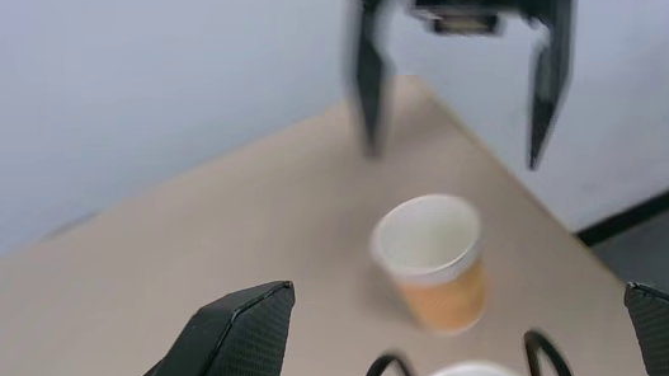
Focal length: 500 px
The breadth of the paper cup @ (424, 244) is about six centimetres.
